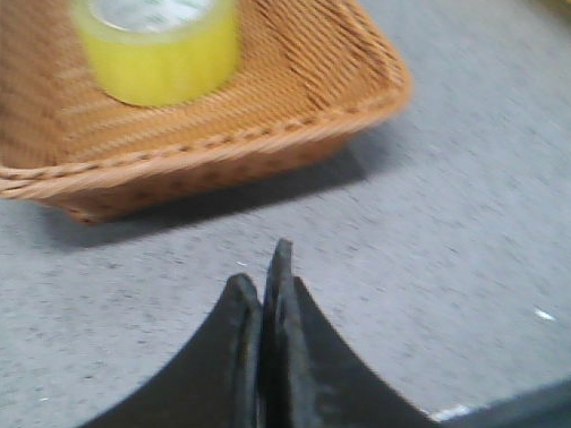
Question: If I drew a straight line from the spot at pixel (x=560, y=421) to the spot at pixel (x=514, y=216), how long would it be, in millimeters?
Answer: Approximately 112 millimeters.

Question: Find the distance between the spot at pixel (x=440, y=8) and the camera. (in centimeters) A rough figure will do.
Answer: Approximately 48 centimeters.

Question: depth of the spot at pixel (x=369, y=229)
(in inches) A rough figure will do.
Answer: Approximately 13 inches.

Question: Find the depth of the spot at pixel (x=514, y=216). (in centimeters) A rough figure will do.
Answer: Approximately 33 centimeters.

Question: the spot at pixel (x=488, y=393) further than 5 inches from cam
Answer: Yes.

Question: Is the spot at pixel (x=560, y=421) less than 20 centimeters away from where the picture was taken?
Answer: No.

